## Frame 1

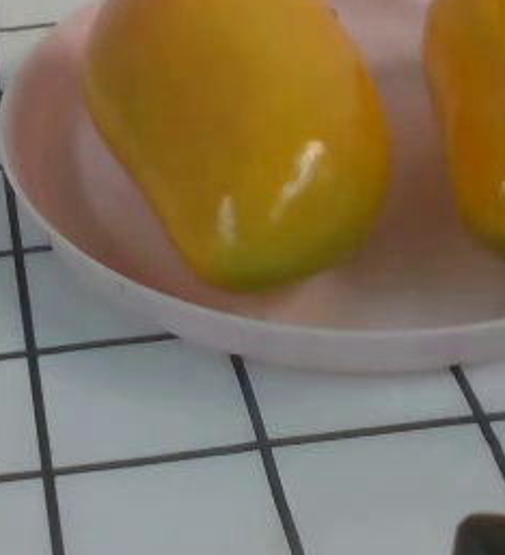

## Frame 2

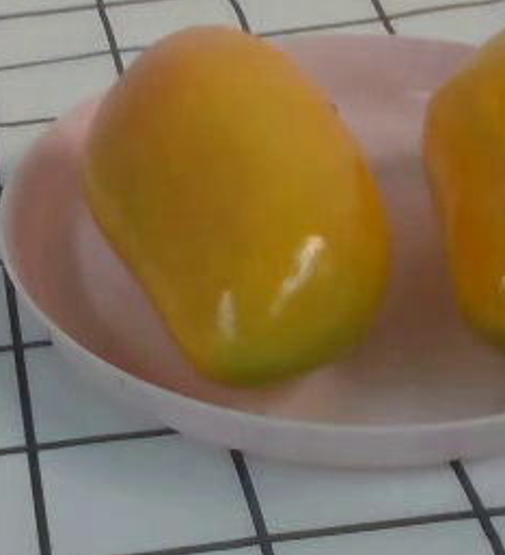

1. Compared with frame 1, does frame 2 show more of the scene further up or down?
up
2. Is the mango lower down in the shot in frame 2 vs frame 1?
yes
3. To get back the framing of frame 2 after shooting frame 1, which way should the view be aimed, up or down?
up
